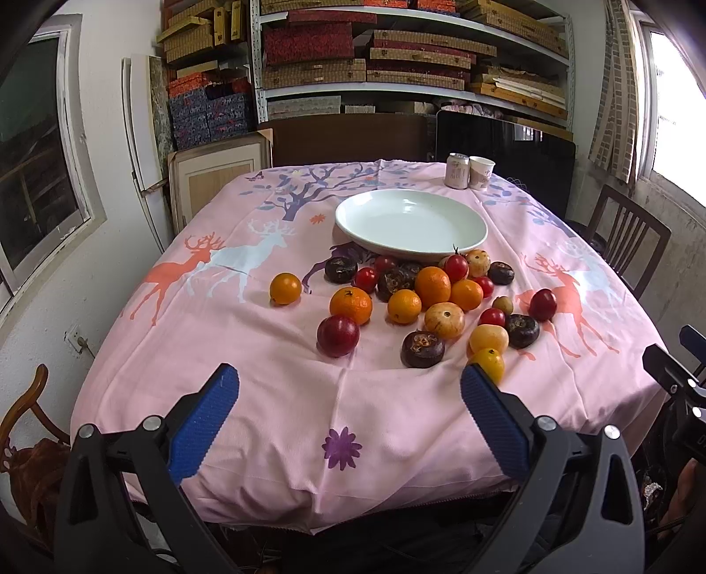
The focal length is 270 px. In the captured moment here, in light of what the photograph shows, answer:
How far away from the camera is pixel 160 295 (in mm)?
325

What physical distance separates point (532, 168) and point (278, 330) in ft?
5.355

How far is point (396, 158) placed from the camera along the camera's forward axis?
1.312 m

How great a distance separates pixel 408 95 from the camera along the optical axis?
1.203 m

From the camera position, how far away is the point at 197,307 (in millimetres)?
307

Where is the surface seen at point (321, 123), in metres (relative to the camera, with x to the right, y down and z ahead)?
(-0.141, -0.864, 1.211)

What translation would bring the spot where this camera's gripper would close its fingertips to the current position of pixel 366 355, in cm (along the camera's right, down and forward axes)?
(1.7, 2.9, 13.2)

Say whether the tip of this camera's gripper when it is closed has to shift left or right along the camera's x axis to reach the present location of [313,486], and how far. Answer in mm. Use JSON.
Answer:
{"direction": "left", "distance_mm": 25}

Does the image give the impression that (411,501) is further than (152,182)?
No

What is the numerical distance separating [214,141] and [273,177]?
34.85 inches

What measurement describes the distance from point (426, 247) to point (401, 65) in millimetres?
1284

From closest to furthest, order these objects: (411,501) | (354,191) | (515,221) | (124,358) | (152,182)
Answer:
(411,501)
(124,358)
(515,221)
(354,191)
(152,182)

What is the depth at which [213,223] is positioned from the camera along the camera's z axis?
1.645 ft

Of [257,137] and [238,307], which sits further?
[257,137]

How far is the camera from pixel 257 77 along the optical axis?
1.030m

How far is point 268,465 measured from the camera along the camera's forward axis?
16.9cm

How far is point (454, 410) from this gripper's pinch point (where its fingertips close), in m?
0.126

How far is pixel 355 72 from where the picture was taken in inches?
40.99

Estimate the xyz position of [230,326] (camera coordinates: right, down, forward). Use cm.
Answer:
(-13.5, 4.0, 28.9)

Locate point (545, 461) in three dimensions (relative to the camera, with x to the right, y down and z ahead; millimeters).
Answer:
(51, 44, 46)

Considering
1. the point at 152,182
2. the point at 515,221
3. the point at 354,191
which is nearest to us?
the point at 515,221

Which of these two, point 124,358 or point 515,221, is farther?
point 515,221

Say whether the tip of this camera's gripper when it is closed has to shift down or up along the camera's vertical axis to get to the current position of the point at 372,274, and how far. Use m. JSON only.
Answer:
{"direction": "up", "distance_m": 0.054}

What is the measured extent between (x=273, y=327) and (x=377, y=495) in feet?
0.654

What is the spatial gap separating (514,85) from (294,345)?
1.697 meters

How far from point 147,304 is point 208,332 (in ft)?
0.438

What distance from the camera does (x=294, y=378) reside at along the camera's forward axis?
237 mm
